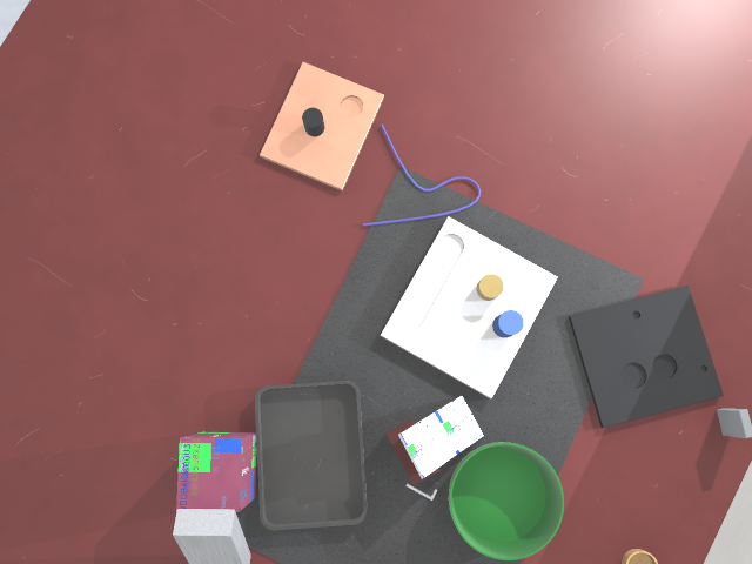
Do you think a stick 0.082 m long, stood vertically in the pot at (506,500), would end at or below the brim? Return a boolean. False
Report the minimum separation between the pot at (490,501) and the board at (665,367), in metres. 0.083
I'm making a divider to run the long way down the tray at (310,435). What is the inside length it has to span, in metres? 0.151
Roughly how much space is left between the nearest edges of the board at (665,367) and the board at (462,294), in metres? 0.034
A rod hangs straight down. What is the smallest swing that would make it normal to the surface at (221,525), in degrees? 31
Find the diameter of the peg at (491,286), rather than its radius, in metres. 0.027
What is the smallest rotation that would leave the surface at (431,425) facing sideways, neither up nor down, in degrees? 49
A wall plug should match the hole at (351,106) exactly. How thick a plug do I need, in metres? 0.028
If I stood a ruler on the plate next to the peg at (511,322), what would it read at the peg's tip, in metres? 0.045
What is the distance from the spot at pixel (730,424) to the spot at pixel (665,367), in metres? 0.091
